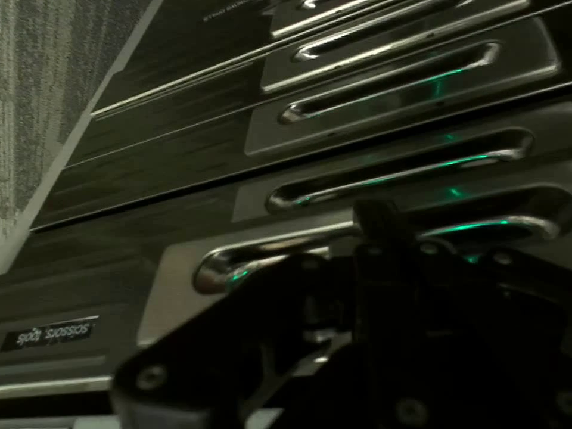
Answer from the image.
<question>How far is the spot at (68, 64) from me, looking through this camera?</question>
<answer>46.7 inches</answer>
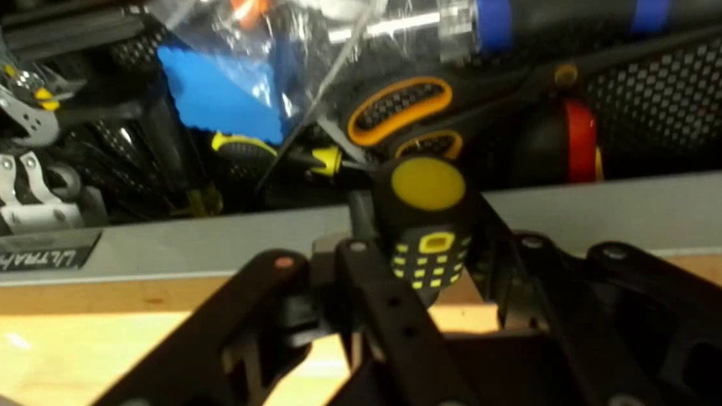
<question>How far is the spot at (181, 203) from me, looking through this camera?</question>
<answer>12.0 inches</answer>
